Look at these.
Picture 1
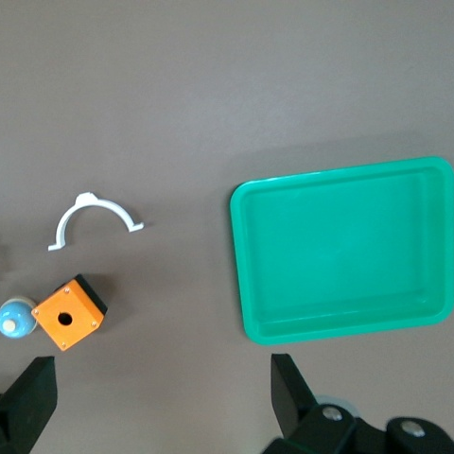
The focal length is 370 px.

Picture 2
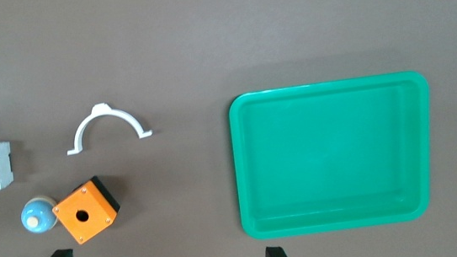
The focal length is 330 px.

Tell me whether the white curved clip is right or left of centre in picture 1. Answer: Left.
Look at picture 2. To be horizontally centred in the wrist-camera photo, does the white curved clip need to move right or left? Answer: Right.
